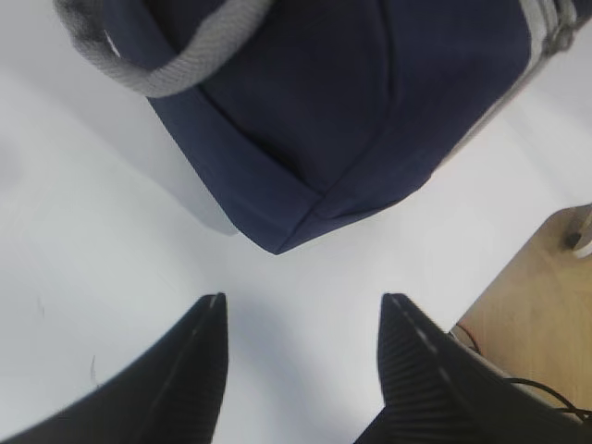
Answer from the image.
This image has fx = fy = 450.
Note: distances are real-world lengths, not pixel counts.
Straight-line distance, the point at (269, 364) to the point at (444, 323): 5.4 inches.
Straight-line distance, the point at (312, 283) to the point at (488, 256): 5.9 inches.
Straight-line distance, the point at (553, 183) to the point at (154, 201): 12.9 inches.
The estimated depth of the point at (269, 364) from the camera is 12.1 inches.
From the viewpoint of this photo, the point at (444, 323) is 13.6 inches away.
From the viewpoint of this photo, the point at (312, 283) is 12.6 inches away.
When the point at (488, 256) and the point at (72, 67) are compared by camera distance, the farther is the point at (488, 256).
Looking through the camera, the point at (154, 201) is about 11.6 inches away.
